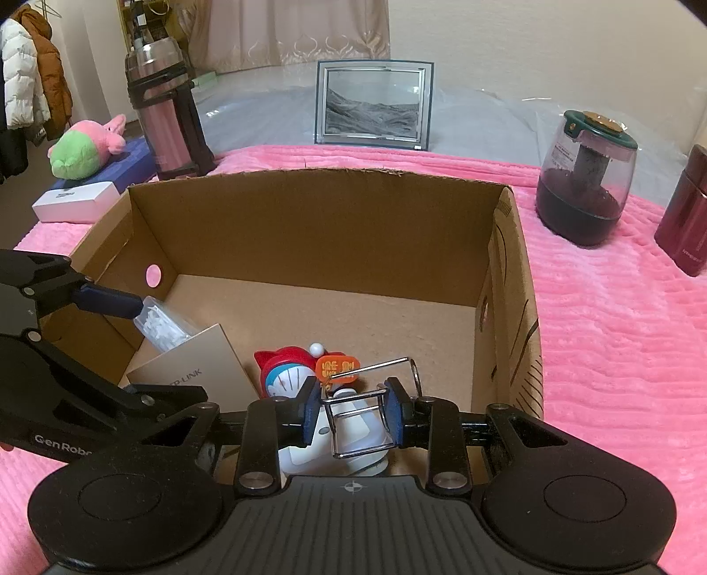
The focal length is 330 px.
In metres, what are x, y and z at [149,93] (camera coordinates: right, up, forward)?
(-0.329, 0.343, 0.376)

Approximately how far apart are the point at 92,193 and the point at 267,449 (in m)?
0.660

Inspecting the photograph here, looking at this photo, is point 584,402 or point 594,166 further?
point 594,166

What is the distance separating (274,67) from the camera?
1.503 m

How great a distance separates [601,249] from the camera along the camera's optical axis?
330 mm

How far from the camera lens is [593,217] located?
1.006ft

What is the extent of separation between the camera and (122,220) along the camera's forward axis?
0.248 meters

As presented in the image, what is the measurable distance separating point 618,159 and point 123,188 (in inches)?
31.17

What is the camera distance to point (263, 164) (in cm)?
49.5

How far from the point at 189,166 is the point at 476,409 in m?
0.580

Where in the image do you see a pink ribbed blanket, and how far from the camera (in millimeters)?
(609,335), 247 millimeters

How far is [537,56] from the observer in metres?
0.688

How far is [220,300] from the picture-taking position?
0.318 m

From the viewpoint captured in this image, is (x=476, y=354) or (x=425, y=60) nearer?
(x=476, y=354)

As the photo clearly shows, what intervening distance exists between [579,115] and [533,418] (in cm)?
40.0

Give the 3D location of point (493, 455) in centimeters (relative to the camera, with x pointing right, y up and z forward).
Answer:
(3.7, -4.0, 7.5)

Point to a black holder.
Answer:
(366, 414)

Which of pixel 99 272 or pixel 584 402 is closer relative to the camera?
pixel 584 402

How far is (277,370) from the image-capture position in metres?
0.220
